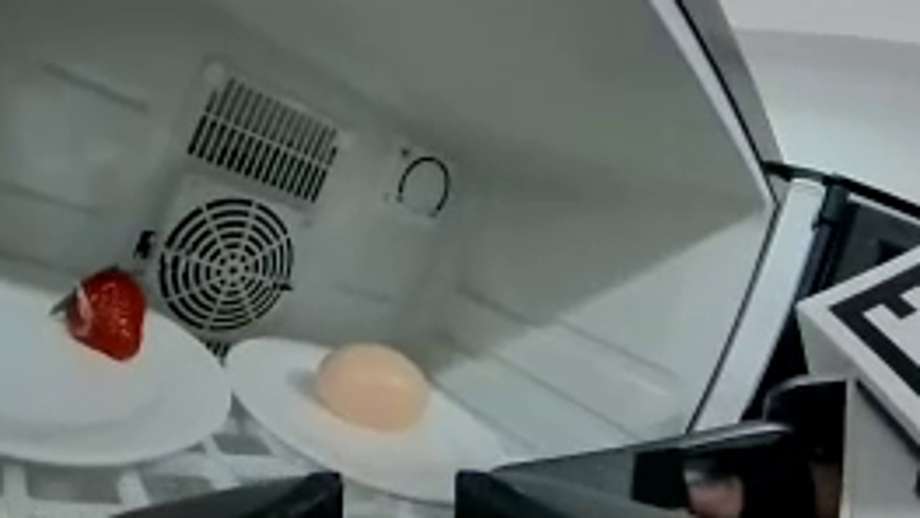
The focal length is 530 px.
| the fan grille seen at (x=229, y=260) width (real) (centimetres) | 7.6 |
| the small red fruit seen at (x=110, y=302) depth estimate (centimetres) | 19.6 |
